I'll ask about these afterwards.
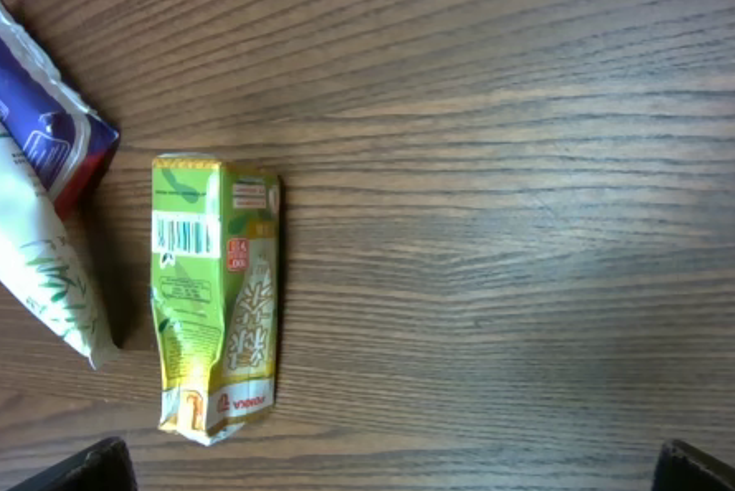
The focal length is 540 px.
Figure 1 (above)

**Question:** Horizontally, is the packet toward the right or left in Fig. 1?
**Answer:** left

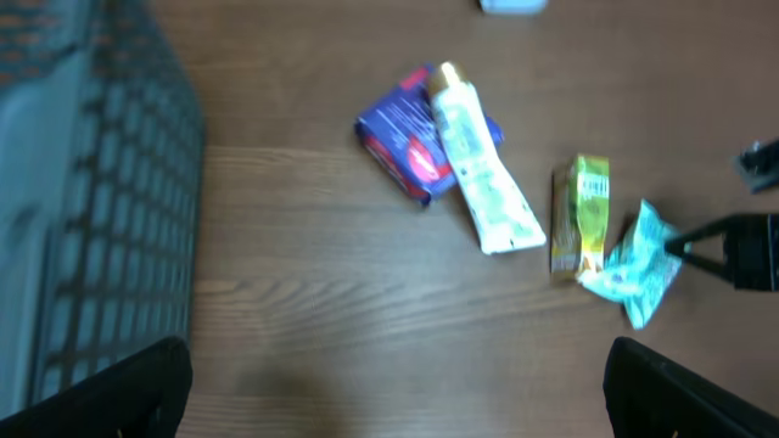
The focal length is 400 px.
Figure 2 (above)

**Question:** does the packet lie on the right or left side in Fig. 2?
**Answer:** right

